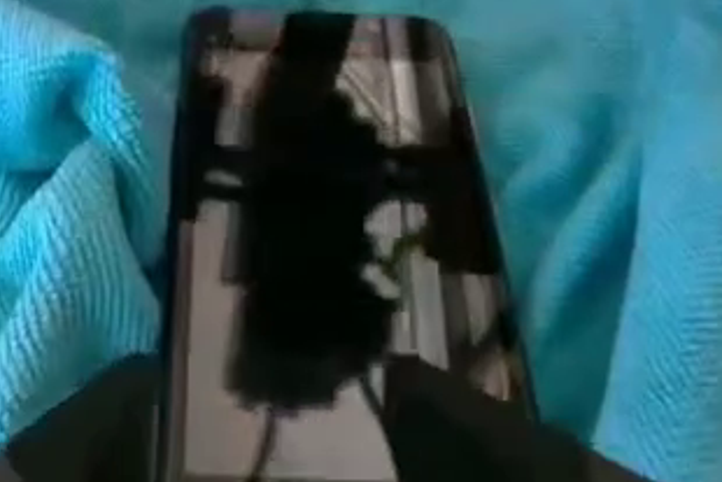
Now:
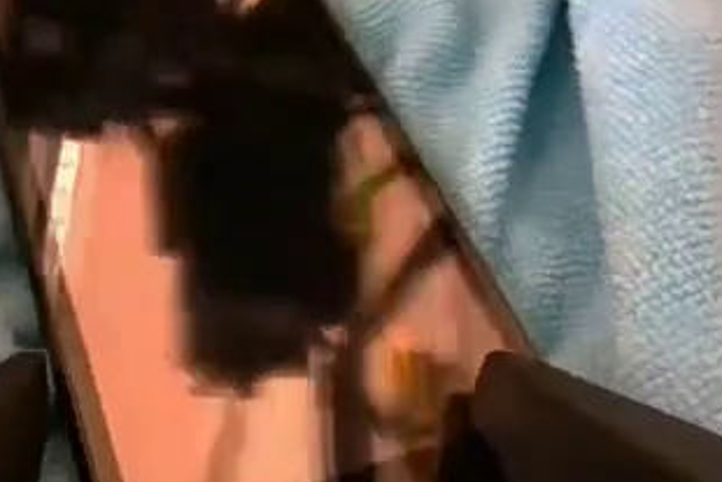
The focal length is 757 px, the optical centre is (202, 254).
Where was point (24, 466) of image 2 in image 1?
on the gripper
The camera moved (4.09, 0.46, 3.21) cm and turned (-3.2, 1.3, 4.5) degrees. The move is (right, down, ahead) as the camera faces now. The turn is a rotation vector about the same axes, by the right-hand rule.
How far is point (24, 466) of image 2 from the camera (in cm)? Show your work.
Match in image 1: it moves with the camera, so can't triangulate
Depth ≈ 9.5 cm
